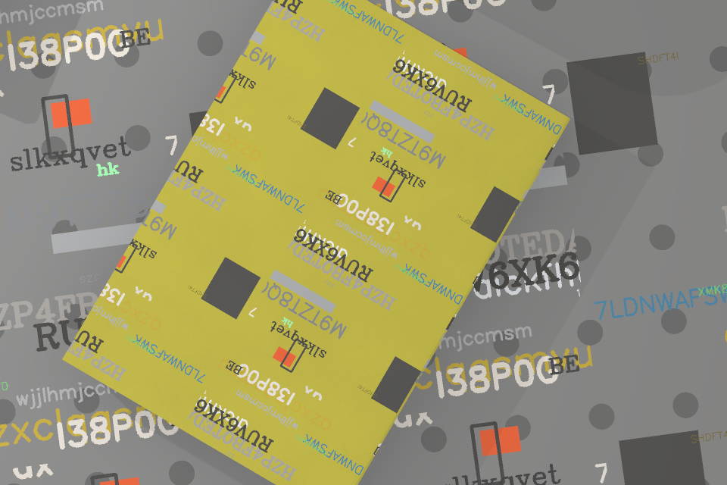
Query: What is the depth value of pixel 417,258, in cm? A rough figure will do. Leave out the unit.
Result: 93
Query: depth from camera for pixel 488,427
I need it in cm. A rough figure will do. Leave out the unit.
Result: 95
Query: Depth to pixel 145,313, please. I need it in cm. A rough figure will do. Leave out the unit.
Result: 93
Query: Determine whether pixel 638,230 is positioned at a distance of less than 80 cm from the camera. Write 1 for yes and 0 for no.
Result: 0
Query: please estimate depth for pixel 410,125
I need it in cm. A rough figure will do. Leave out the unit.
Result: 94
Query: Find the depth of pixel 310,270. I need it in cm. A rough figure will do. Leave out the unit.
Result: 93
Query: camera to pixel 435,174 distance pls
I need it in cm. A rough figure will do. Leave out the unit.
Result: 94
